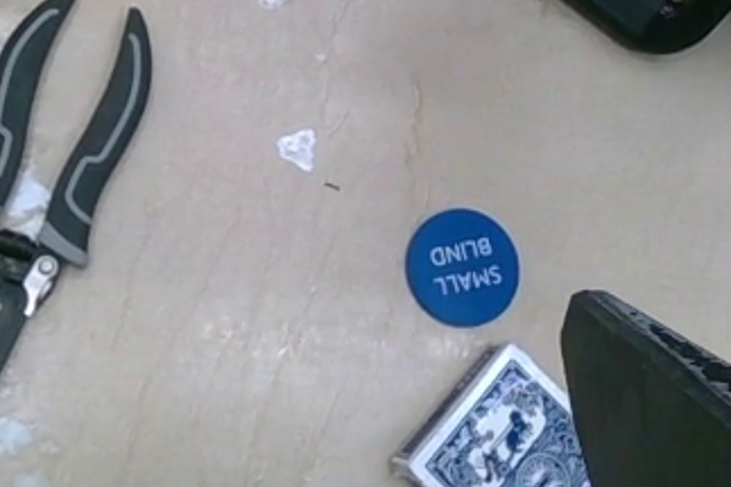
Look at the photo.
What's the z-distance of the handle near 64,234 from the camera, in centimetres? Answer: 36.4 centimetres
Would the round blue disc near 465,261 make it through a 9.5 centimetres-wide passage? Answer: yes
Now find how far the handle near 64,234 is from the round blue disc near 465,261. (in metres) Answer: 0.162 metres
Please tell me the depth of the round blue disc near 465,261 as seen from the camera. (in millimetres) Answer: 406 millimetres
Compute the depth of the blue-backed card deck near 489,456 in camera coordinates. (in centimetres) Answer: 37.3 centimetres
